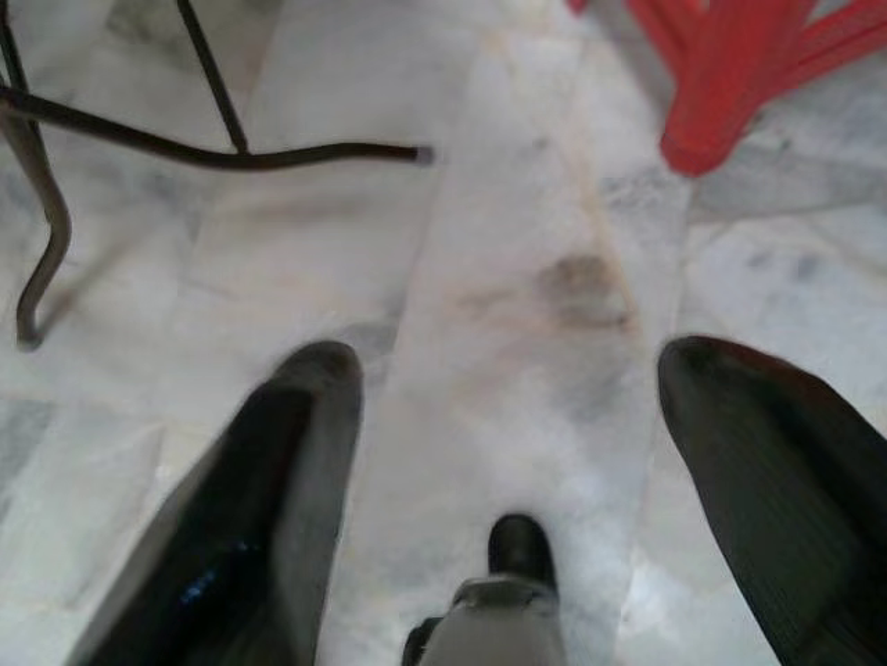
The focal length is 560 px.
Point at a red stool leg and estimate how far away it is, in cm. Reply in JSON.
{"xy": [746, 38], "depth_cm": 45.3}
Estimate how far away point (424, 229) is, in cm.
69.4
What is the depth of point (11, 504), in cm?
70.5
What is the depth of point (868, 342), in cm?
58.9
